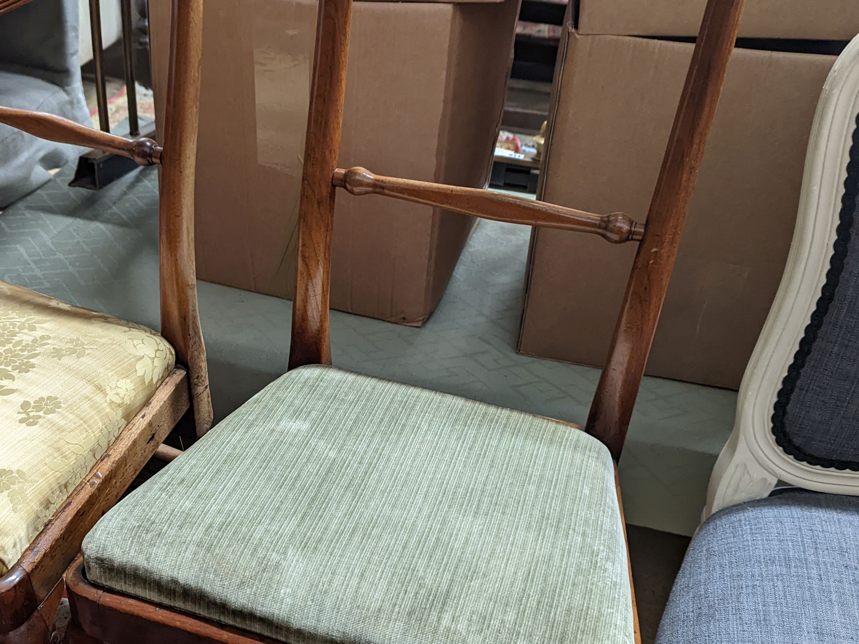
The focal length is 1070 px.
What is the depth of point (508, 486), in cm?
99.7
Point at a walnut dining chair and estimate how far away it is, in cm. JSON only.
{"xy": [419, 502], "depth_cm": 96.8}
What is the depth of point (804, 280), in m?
1.010
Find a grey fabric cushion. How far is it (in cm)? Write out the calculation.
Location: (400, 545)
Endpoints: (143, 485), (630, 604)
Size in the image = √((630 − 143)² + (604 − 485)²) = 501 px
True size ≈ 43.6 cm
Depth = focal length × true size ÷ size in the image = 1070 × 43.6 ÷ 501 = 93.1 cm
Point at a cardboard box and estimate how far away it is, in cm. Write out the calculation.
Location: (383, 132)
Endpoints: (156, 90), (486, 175)
Size in the image = √((486 − 156)² + (175 − 90)²) = 341 px
True size ≈ 44.4 cm
Depth = focal length × true size ÷ size in the image = 1070 × 44.4 ÷ 341 = 139.3 cm
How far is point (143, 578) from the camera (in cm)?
92.7
